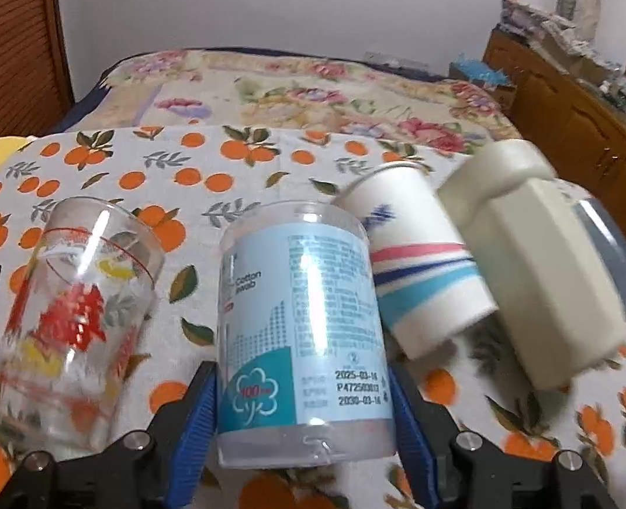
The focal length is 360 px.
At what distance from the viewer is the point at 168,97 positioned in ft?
2.664

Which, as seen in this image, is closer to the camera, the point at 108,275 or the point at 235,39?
the point at 108,275

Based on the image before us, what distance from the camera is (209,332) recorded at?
0.569 ft

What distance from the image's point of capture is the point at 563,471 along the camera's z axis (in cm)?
5.5

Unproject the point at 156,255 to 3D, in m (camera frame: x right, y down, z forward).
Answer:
(-0.071, 0.000, 0.154)

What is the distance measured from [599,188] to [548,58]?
747mm

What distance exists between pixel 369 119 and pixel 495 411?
890mm

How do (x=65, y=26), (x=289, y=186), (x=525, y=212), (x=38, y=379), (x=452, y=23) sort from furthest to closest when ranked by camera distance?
1. (x=452, y=23)
2. (x=65, y=26)
3. (x=289, y=186)
4. (x=525, y=212)
5. (x=38, y=379)

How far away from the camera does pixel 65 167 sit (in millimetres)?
237

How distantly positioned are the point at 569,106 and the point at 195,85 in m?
1.581

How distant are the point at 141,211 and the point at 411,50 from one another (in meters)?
2.172

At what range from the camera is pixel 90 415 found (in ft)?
0.337

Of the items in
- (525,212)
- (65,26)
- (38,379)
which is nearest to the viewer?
(38,379)

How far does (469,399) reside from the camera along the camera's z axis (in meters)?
0.171

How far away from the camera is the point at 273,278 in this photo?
0.101 metres

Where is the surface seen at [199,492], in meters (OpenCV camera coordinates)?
(-0.048, 0.100, 0.122)

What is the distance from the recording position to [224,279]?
0.365 ft

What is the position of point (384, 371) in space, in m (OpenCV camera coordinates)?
(0.021, 0.034, 0.098)

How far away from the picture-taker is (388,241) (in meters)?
0.163

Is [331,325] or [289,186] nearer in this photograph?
[331,325]

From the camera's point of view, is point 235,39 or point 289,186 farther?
point 235,39

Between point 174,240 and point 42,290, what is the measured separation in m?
0.104

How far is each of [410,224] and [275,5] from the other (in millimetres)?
1963
